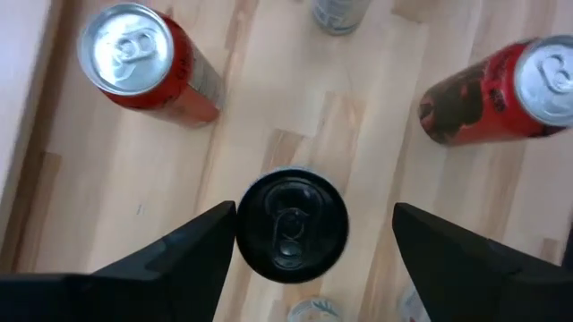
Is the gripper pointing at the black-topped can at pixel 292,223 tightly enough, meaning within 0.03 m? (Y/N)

Y

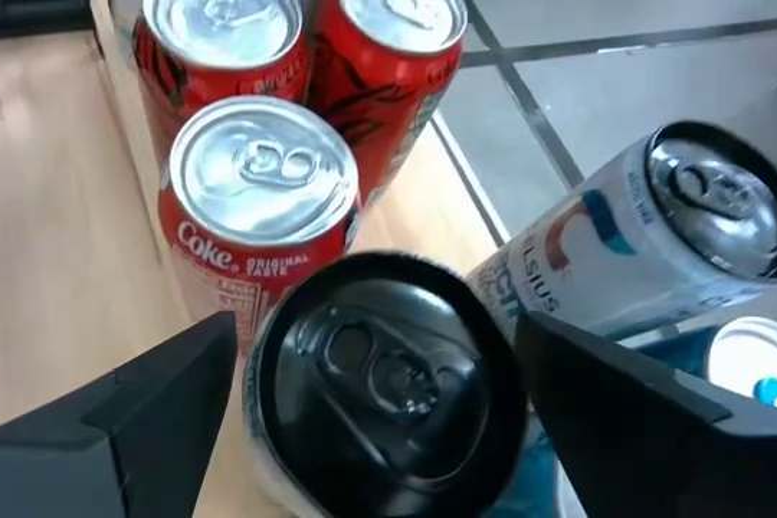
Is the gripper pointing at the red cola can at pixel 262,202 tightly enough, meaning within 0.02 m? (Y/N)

N

